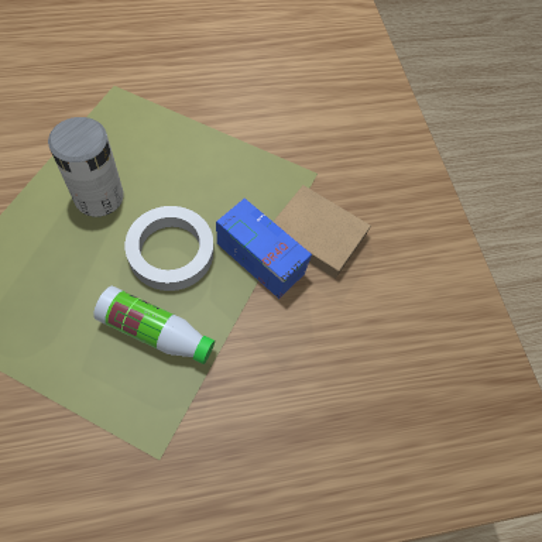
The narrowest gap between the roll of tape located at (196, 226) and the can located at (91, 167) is 4.2 centimetres.
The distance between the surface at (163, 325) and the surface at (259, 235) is 15.6 centimetres.
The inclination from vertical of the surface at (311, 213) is 90 deg.
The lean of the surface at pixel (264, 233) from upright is 90 deg.
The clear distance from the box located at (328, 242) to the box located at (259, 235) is 0.7 centimetres.
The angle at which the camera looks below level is 63 deg.
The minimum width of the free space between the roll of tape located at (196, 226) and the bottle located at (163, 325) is 2.7 centimetres.
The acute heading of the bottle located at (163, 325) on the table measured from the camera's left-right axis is 24 deg.
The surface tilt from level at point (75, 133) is 0 deg.
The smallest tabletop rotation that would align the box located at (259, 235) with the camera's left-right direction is 43 deg.
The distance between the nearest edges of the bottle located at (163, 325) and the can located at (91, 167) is 11.6 centimetres.
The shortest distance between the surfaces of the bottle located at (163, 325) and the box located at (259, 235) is 10.0 centimetres.
